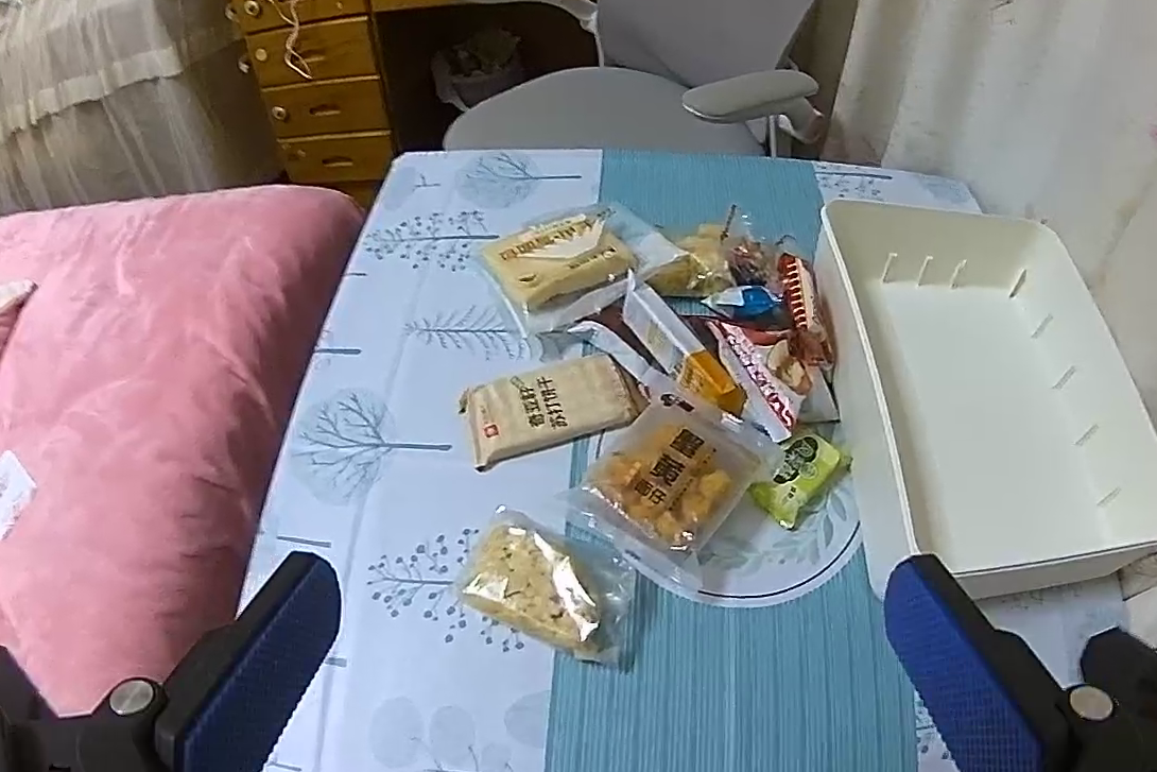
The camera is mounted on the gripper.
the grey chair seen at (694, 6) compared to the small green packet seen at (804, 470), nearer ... The small green packet.
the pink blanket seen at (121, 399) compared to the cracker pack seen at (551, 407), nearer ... The cracker pack.
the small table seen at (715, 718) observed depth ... 34.7cm.
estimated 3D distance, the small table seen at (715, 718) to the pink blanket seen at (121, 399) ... 72.2cm.
